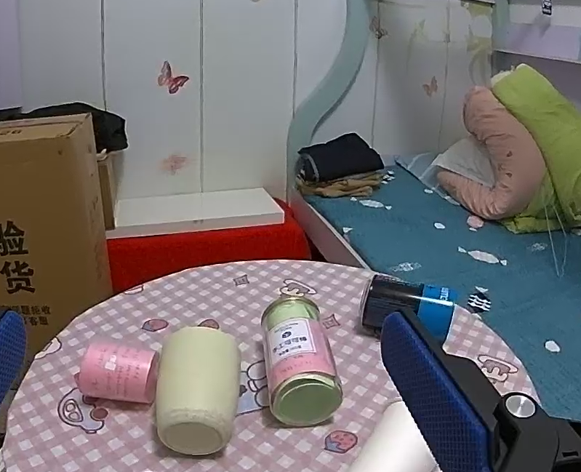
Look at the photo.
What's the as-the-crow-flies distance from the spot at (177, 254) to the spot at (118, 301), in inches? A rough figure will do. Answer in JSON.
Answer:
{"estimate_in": 38}
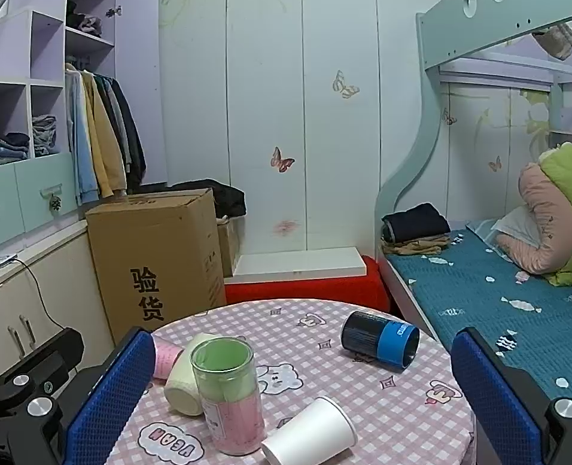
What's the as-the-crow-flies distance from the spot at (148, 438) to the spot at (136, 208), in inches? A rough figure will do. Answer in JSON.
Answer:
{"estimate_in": 38}
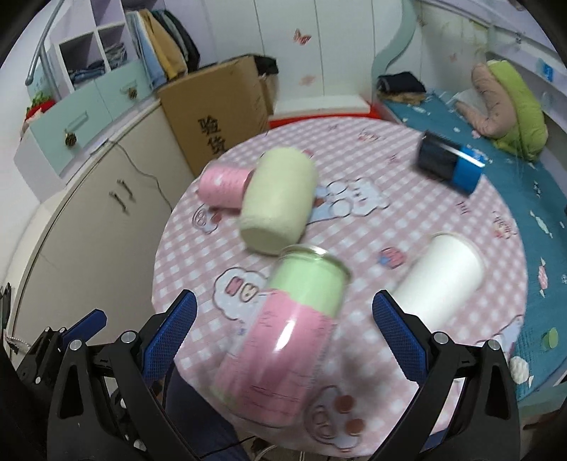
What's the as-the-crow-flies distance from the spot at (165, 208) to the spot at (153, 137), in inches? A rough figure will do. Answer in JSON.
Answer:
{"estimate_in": 14}
